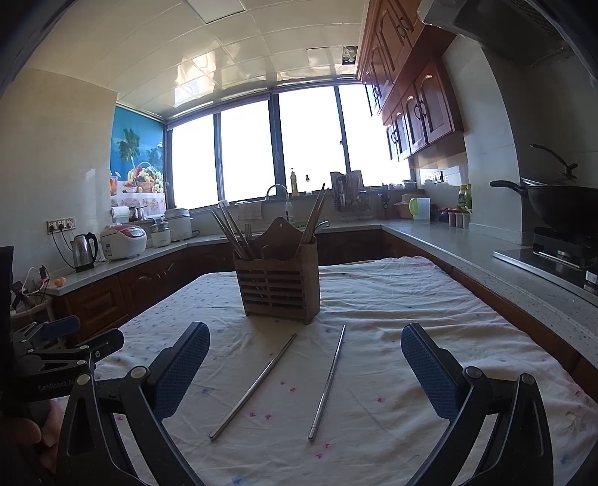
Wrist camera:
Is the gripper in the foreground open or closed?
It is open.
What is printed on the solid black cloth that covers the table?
The cloth is whitish, with small coloured marks.
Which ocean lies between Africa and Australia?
The Indian Ocean lies between Africa and Australia.
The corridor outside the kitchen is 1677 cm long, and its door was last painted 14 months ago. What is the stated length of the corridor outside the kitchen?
1677 cm
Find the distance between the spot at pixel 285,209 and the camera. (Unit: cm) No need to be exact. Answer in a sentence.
The distance between the lens and the spot at pixel 285,209 is 200 cm.
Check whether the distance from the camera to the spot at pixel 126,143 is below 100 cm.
No
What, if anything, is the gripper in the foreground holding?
Nothing.
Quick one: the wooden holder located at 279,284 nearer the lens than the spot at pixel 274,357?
No
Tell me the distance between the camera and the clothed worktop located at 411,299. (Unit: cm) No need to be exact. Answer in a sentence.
The distance from the camera to the clothed worktop located at 411,299 is 42 cm.
